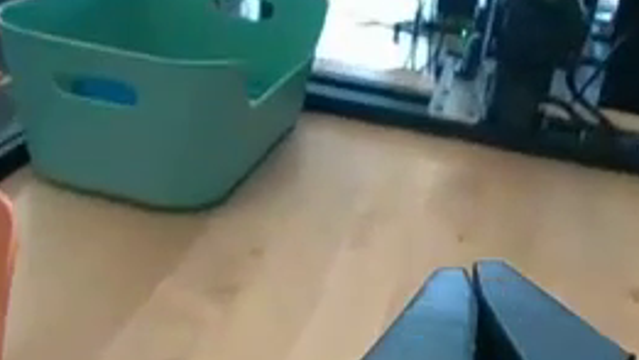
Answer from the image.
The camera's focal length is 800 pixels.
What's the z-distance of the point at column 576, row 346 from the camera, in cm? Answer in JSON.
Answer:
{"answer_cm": 7.7}
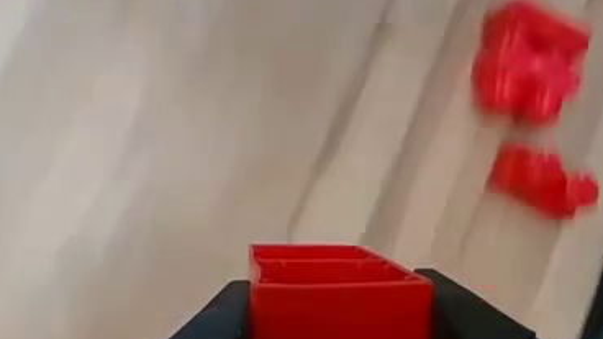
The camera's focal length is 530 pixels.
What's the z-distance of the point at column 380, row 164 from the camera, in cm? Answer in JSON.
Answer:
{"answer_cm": 35.3}
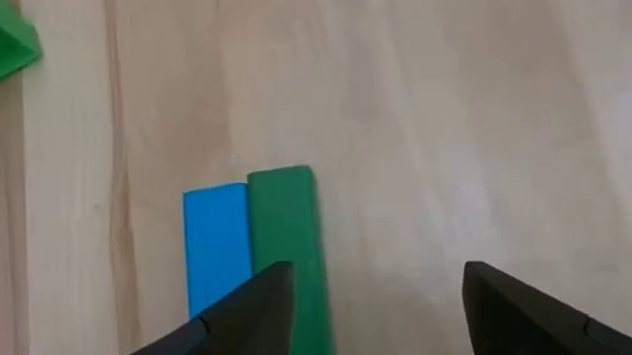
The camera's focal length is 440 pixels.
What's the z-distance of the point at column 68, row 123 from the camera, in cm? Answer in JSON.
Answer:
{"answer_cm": 20.0}
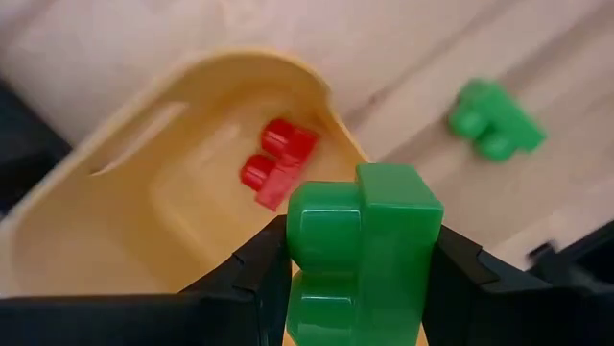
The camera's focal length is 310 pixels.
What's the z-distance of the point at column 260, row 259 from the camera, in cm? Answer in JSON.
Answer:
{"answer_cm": 7.1}
